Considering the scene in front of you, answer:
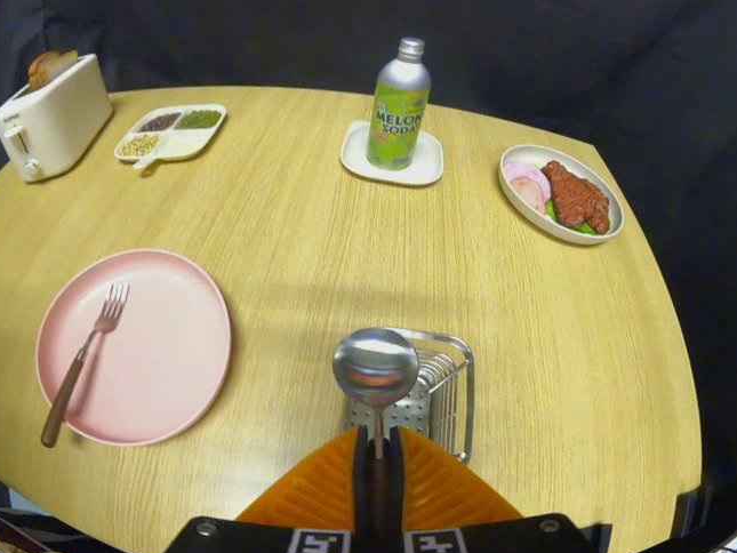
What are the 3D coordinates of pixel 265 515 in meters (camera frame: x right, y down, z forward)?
(-0.028, 0.072, 0.077)

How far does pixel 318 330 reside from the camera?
32.4 cm

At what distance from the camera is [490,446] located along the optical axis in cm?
26.8

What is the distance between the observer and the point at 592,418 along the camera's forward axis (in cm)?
28.5

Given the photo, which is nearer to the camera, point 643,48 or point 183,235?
point 183,235

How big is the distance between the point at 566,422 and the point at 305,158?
460mm

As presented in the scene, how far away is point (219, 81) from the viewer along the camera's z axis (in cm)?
66.9

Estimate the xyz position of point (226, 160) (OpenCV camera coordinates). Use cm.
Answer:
(-18.9, -17.6, 45.1)

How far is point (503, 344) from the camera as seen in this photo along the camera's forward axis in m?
0.330

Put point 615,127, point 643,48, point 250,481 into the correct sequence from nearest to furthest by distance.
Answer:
point 250,481 < point 643,48 < point 615,127

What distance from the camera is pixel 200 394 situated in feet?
0.880

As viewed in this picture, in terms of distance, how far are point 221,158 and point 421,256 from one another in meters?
0.307

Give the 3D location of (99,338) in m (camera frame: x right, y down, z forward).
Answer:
(-0.253, 0.066, 0.282)

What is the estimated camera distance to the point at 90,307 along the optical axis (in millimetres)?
293

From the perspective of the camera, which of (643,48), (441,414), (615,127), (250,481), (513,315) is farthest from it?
(615,127)

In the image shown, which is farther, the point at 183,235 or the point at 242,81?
the point at 242,81

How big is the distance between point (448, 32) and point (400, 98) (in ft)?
1.126

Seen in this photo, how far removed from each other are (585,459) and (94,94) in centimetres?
86.1

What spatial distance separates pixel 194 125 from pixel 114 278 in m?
0.301

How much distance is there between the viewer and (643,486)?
0.770ft

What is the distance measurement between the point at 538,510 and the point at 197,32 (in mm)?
1000

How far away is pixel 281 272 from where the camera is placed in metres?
0.357
